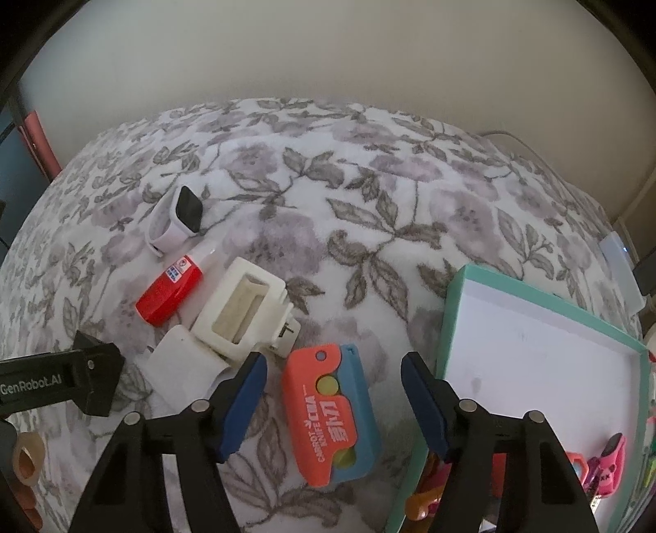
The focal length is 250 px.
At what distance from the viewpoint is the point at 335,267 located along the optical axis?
0.165 m

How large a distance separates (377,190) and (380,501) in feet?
0.736

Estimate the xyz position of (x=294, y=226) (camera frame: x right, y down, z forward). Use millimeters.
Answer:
(-27, -43, 170)

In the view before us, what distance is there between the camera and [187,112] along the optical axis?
0.325 metres

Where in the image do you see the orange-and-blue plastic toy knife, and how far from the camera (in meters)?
[330,414], 0.107 meters

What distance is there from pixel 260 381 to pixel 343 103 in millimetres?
371

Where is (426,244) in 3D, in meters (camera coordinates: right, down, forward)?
(0.069, -0.033, 0.175)

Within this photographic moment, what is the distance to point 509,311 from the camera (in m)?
0.149

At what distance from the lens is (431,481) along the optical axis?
0.088 meters

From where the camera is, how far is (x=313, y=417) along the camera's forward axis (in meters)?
0.105

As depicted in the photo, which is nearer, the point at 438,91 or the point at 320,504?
the point at 320,504

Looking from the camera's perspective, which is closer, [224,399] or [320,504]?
[224,399]

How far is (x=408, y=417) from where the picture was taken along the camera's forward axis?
0.406ft

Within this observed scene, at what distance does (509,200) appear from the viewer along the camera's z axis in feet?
0.687

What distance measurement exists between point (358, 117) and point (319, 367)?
30.9cm

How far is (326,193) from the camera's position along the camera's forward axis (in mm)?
200

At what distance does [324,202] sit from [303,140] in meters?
0.107

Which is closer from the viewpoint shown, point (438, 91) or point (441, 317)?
point (441, 317)
